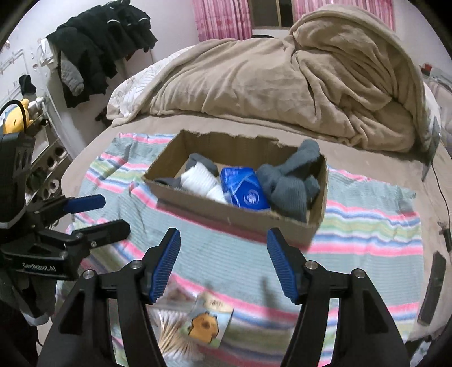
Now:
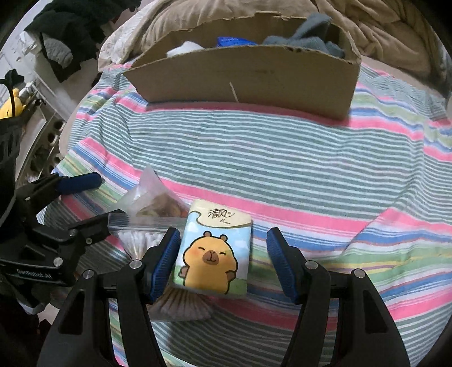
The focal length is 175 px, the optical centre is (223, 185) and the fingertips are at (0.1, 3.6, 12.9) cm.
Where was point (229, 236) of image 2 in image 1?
[218, 317]
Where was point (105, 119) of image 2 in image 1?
[122, 207]
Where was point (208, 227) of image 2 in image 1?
[207, 309]
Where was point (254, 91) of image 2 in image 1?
[243, 222]
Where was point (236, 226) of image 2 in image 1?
[223, 312]
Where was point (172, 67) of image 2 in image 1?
[181, 194]
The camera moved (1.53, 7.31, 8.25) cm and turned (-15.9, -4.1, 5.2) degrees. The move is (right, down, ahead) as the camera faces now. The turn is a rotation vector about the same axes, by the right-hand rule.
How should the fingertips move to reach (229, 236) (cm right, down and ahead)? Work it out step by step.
Same point in image 1: (218, 317)
Lens distortion: too large to triangulate
Estimated depth ≈ 10.8 cm
Right of the camera ≈ 0.4 cm
Down from the camera ≈ 3.3 cm
From the fingertips = (right, down, depth) - fingertips = (0.4, 3.3, 10.8) - (0.1, 3.6, 12.9) = (0.3, -0.3, -2.1) cm
Between the fingers? yes
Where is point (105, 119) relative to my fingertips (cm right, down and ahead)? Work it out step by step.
Same point in image 1: (122, 207)
Lens distortion: too large to triangulate
Estimated depth ≈ 19.7 cm
Right of the camera ≈ -17.1 cm
Down from the camera ≈ -9.4 cm
From the fingertips = (right, down, depth) - fingertips = (-17.1, -9.4, 19.7) - (0.1, 3.6, 12.9) = (-17.2, -13.0, 6.8) cm
Between the fingers? no
